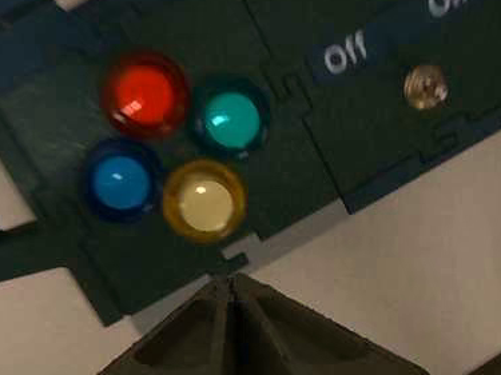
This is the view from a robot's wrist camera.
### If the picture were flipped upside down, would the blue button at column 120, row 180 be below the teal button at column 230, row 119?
No.

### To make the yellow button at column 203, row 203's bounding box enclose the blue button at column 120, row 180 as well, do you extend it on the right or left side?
Left.

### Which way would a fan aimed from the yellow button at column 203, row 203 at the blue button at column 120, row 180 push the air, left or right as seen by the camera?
Left.

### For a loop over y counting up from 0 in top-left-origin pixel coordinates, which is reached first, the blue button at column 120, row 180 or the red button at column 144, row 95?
The red button.

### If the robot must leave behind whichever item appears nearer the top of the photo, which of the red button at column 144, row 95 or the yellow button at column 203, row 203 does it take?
The yellow button.

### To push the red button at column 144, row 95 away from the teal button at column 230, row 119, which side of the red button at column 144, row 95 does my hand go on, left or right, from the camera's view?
Right.

